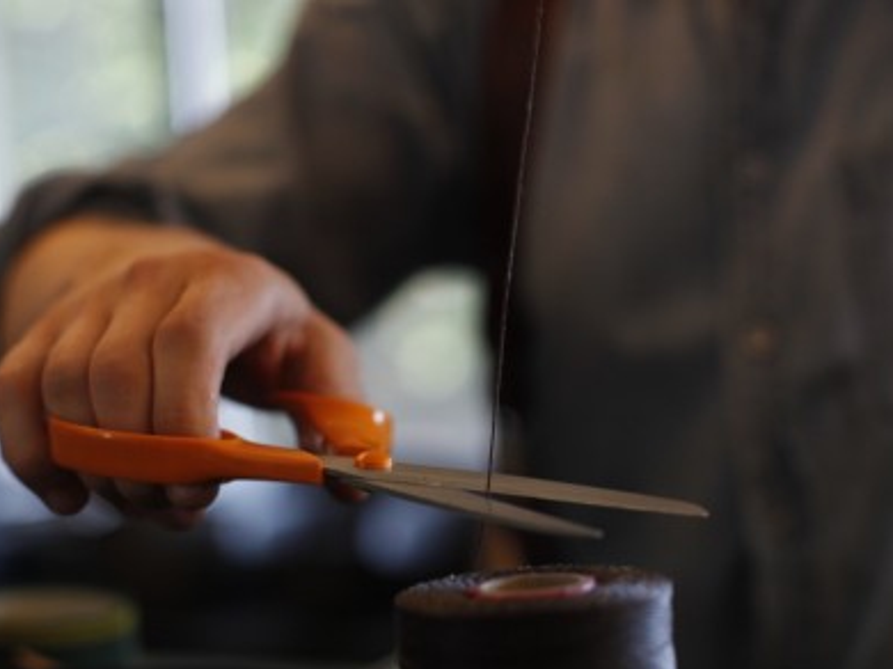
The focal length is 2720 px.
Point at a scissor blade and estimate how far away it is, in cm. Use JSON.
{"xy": [523, 489], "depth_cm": 83.1}
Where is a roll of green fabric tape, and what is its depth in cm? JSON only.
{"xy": [46, 628], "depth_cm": 109.0}
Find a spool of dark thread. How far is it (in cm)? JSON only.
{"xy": [550, 667], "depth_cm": 71.9}
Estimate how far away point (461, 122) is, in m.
1.28
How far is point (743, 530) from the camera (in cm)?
121.4
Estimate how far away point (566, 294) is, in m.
1.23
